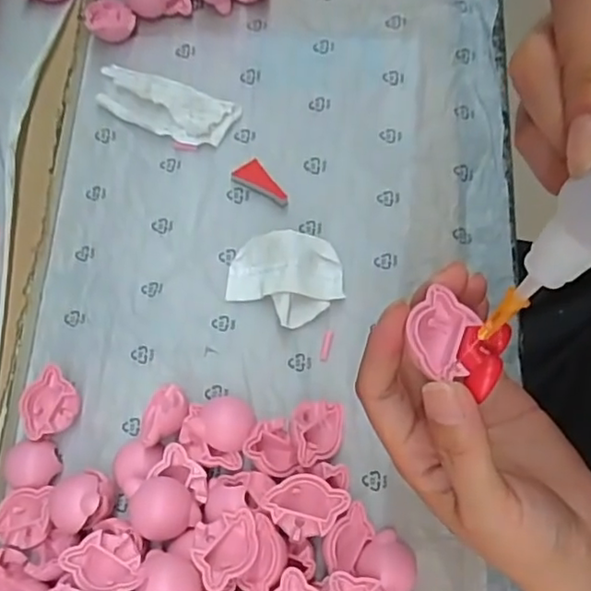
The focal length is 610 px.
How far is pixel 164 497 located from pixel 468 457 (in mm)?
143

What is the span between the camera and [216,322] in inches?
12.86

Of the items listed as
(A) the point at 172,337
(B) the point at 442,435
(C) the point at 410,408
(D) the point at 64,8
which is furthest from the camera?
(D) the point at 64,8

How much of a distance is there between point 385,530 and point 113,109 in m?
0.287

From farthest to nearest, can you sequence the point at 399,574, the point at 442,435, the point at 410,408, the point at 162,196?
the point at 162,196 > the point at 399,574 > the point at 410,408 > the point at 442,435

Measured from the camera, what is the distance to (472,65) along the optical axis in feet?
1.267

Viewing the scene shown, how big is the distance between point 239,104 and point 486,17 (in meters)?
0.156

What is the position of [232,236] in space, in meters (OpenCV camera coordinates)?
(-0.034, -0.030, 0.347)

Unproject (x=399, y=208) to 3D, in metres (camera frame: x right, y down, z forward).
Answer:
(0.057, -0.045, 0.346)

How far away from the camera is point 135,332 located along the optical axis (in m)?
0.328

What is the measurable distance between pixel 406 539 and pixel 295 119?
0.793ft

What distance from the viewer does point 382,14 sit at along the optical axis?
399 millimetres

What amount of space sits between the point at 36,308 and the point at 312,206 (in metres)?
0.161

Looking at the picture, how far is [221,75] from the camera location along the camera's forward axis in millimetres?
391

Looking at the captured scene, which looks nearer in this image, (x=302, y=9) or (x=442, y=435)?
(x=442, y=435)

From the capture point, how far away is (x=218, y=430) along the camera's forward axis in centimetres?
28.6

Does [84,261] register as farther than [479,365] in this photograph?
Yes

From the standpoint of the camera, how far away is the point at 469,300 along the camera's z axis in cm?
22.4

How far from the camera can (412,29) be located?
393 millimetres

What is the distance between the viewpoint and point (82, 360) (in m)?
0.328

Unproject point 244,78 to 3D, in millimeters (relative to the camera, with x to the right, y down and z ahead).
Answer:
(-30, -123, 389)

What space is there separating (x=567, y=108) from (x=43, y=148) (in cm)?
29.8

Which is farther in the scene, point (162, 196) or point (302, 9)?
point (302, 9)
